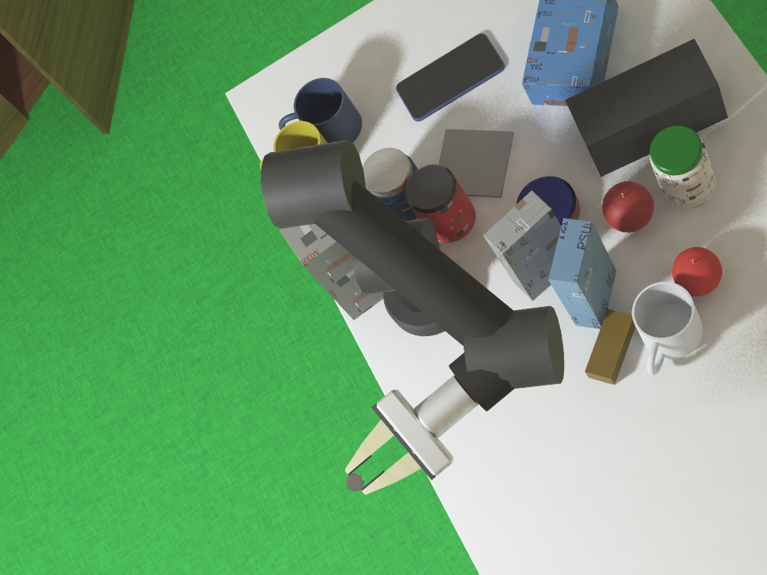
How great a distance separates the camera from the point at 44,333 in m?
3.507

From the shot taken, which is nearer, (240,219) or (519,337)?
(519,337)

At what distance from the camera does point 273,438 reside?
127.82 inches

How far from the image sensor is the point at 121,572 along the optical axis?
3.241 m

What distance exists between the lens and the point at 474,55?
2.471m

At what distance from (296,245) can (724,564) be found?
0.687m

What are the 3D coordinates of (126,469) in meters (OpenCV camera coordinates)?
(-0.512, 0.362, 3.324)

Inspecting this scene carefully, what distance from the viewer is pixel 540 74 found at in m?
2.359

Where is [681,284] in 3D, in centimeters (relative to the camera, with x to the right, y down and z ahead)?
(39.3, -0.3, 219.5)

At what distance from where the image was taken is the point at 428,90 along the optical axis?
8.115 ft

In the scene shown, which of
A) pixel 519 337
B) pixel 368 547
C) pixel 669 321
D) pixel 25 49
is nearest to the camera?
pixel 519 337

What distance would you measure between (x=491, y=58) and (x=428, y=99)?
0.364 feet

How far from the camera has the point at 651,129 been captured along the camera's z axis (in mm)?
2271

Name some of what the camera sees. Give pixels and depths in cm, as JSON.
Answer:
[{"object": "jar", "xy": [390, 180], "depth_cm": 233.0}]

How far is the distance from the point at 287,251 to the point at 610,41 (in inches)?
45.35

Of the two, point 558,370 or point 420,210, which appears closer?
point 558,370

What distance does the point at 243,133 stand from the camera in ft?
11.610

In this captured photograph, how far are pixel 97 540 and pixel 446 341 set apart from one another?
4.056 ft
